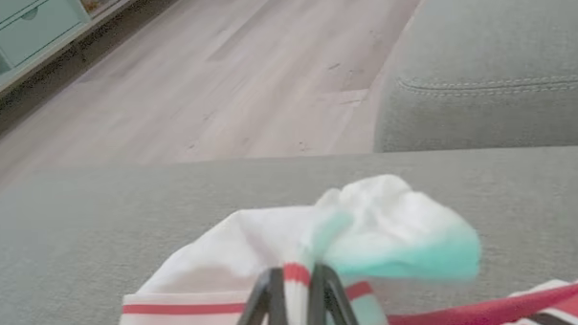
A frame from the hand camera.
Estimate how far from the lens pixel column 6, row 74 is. About 192 cm.
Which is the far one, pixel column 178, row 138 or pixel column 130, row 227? Pixel column 178, row 138.
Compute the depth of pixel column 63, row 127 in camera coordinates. About 172 cm.
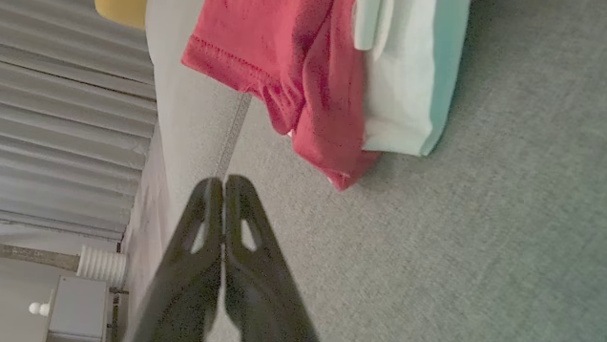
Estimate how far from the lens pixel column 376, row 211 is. About 20 cm.
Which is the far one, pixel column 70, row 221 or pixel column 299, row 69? Pixel column 70, row 221.
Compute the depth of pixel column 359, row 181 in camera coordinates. About 21 cm.
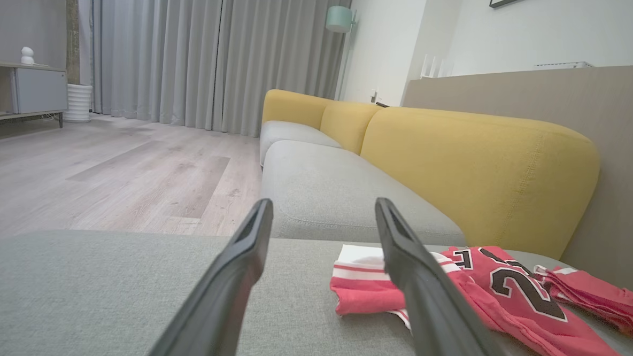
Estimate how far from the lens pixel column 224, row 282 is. About 7 cm.
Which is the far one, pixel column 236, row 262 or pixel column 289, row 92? Pixel column 289, row 92.
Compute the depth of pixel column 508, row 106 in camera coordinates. About 105 cm.
